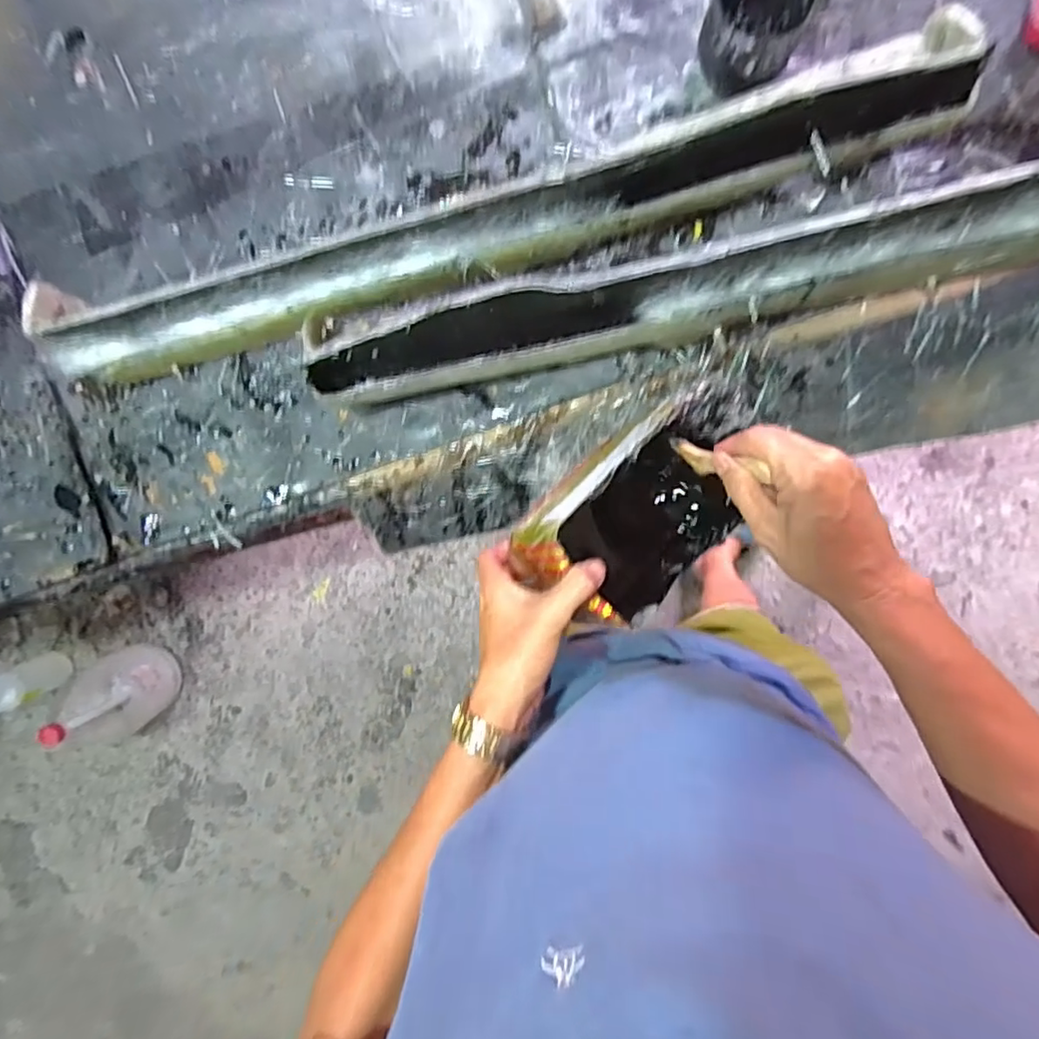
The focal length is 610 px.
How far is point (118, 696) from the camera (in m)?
1.233
